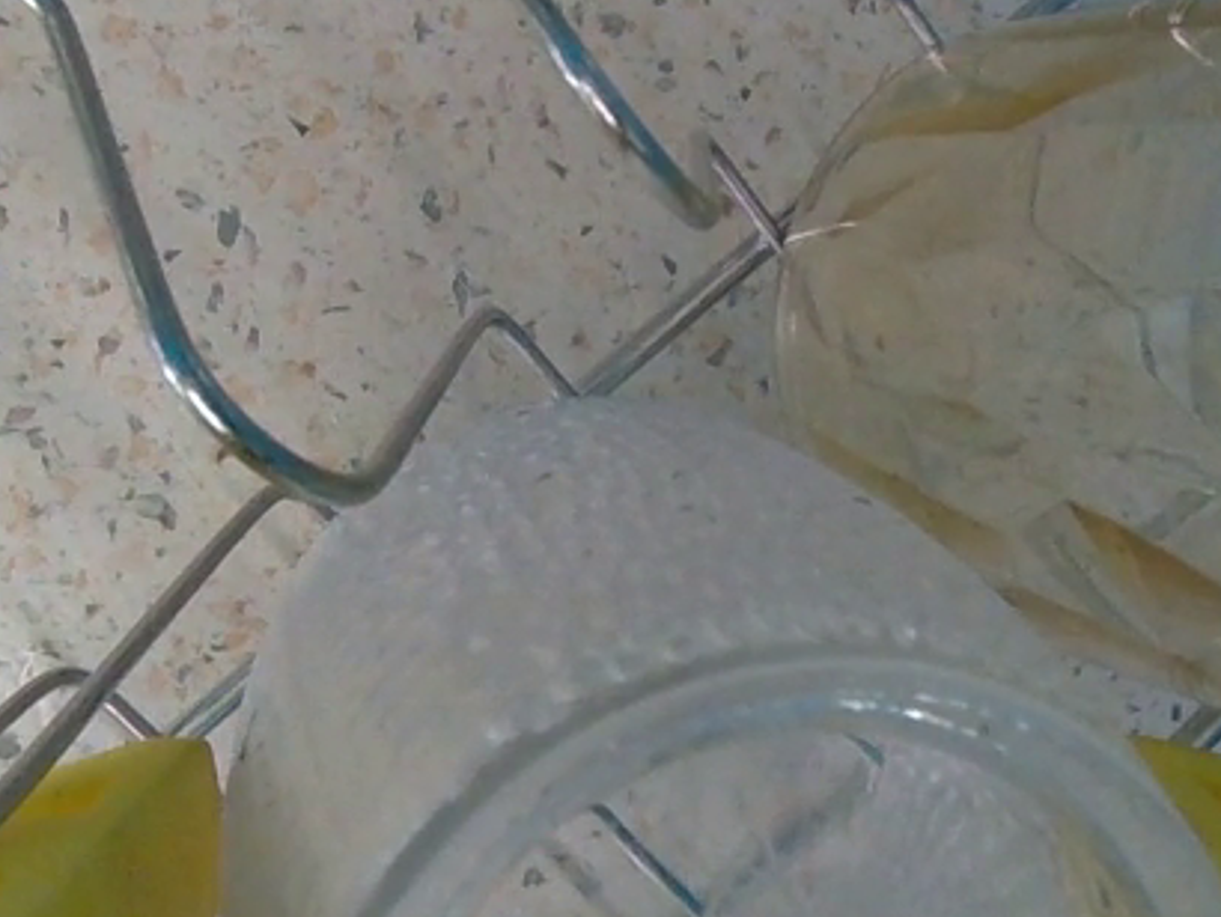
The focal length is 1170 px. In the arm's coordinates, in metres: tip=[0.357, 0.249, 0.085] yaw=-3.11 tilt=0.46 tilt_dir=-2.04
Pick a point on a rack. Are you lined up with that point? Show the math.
Rack: pixel (698, 183)
Where the gripper would land: (650, 799)
Error right in the image: about 0.024 m
Error up in the image: about 0.055 m
Image right, in the arm's axes = (cos(yaw), sin(yaw)) = (cos(-3.11), sin(-3.11)) = (-1.000, -0.032)
Image up, in the arm's axes = (-sin(yaw), cos(yaw)) = (0.032, -1.000)
Move = error right * image right + error up * image up = 0.024 * (-1.000, -0.032) + 0.055 * (0.032, -1.000) = (-0.022, -0.056) m
Target = tip + move = (0.357, 0.249) + (-0.022, -0.056) = (0.335, 0.193) m
Length of the move = sqrt((-0.022)^2 + (-0.056)^2) = 0.060 m
Lined up (within 0.02 m)? 0.060 >= 0.02, so no
